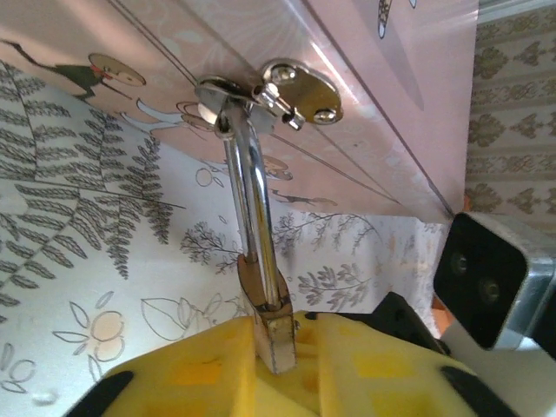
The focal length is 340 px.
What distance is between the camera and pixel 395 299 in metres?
0.17

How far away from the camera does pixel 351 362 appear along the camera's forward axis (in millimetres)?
67

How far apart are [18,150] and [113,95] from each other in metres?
0.03

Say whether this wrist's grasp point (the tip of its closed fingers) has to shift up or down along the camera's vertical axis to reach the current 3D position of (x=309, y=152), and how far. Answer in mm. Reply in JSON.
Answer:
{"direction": "up", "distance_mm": 51}

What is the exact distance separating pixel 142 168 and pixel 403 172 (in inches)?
3.51

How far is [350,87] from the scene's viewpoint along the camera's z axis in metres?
0.06

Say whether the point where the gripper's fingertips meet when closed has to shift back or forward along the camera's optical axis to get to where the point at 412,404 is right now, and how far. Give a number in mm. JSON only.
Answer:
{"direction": "back", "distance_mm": 34}

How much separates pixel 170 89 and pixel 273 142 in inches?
1.20

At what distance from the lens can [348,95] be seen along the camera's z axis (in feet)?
0.21

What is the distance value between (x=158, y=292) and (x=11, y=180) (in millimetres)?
61

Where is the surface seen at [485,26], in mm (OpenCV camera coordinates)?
(424, -379, 695)

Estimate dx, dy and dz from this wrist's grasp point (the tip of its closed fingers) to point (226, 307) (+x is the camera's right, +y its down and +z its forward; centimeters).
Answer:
(-2.7, 1.2, 6.3)

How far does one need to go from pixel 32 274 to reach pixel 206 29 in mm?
88

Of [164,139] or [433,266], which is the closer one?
[164,139]

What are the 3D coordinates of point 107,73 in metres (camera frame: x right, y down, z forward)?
(-0.040, -0.031, 0.077)

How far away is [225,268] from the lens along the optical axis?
0.16 metres

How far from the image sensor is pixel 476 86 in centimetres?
68.9

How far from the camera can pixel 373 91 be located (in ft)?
0.22

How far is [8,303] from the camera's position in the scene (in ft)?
0.30

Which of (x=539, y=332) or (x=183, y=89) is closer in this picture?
(x=183, y=89)

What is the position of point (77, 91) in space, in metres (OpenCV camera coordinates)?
(-0.060, -0.034, 0.098)

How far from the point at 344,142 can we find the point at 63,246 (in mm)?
89

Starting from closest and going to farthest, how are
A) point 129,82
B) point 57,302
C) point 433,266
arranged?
point 129,82
point 57,302
point 433,266

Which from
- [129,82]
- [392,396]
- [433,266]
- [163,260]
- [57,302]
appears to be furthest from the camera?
[433,266]

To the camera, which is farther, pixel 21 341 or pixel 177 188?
pixel 177 188

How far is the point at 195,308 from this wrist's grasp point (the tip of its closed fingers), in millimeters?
63

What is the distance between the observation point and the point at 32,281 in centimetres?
9.7
